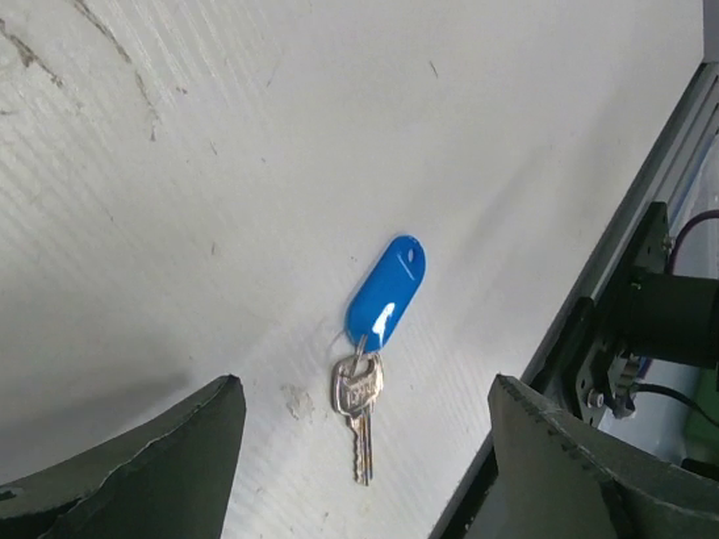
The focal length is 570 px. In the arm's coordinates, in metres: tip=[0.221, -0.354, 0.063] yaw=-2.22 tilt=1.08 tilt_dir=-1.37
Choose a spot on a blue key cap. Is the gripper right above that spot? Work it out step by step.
Blue key cap: at (385, 293)
Where the gripper would land: (253, 363)
Gap right in the image ≈ 0.052 m
Gap up in the image ≈ 0.018 m
Image right, in the arm's axes = (cos(yaw), sin(yaw)) = (cos(-2.22), sin(-2.22)) = (-0.605, -0.797)
Image up, in the arm's axes = (-sin(yaw), cos(yaw)) = (0.797, -0.605)
Move = gap right * image right + gap up * image up = 0.052 * (-0.605, -0.797) + 0.018 * (0.797, -0.605) = (-0.017, -0.052) m
Goal = tip + move = (0.221, -0.354) + (-0.017, -0.052) = (0.204, -0.406) m
Length of the move = sqrt((-0.017)^2 + (-0.052)^2) = 0.055 m
Lined up (within 0.02 m)? 0.055 >= 0.02, so no
